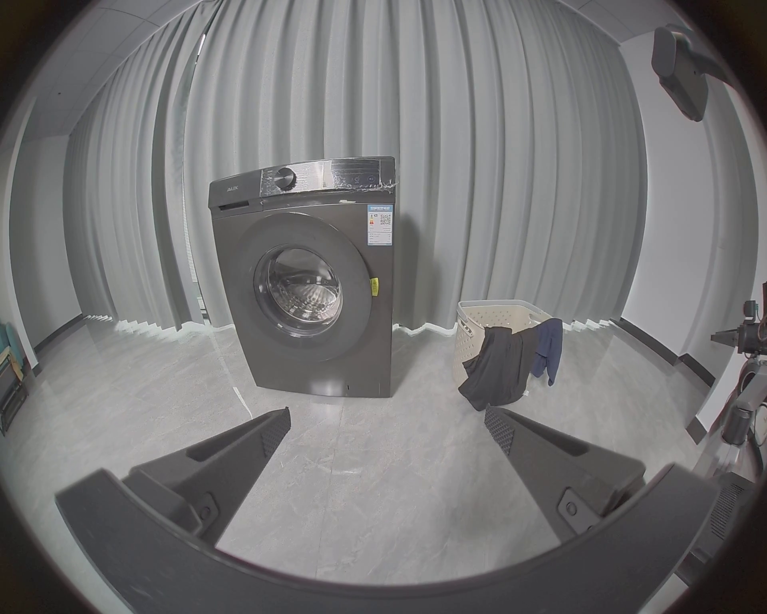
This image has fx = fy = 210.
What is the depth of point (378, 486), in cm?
48.1
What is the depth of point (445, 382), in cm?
88.3
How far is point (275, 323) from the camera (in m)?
0.645
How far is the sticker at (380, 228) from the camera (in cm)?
55.3
